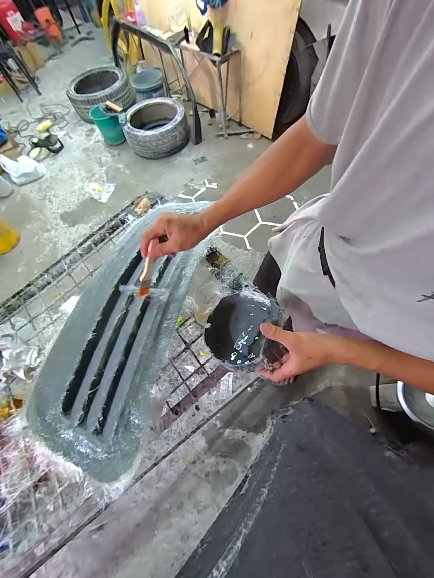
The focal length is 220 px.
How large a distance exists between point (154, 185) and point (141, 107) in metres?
0.763

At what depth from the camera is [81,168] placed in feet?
6.732

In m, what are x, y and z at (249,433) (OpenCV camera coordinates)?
(0.163, 0.717, 1.110)

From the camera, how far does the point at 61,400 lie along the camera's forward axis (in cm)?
41.4

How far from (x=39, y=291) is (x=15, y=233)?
1533mm

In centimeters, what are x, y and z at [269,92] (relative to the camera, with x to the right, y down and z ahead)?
(41.7, -156.2, 177.5)

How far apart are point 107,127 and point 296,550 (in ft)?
9.270

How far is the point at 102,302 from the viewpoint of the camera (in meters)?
0.514

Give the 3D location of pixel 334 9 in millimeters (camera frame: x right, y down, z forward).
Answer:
(758, -1795, 1436)

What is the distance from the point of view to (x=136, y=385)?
0.414 metres

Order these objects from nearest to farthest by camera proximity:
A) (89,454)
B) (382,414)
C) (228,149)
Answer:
(89,454) → (382,414) → (228,149)

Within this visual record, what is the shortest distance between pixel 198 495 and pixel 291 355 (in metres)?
1.069

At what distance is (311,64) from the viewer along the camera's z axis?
160.9 centimetres

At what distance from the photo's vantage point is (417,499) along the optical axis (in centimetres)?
53.7

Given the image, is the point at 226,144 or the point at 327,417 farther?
the point at 226,144

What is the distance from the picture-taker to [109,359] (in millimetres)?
449

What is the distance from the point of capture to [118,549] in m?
0.959

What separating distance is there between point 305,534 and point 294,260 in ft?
2.738

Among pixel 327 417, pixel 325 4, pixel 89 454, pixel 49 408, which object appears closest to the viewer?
pixel 89 454

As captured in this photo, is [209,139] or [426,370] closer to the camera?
[426,370]

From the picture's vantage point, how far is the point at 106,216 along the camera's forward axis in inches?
69.16

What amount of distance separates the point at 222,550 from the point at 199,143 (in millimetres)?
2614

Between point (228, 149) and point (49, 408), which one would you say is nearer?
point (49, 408)
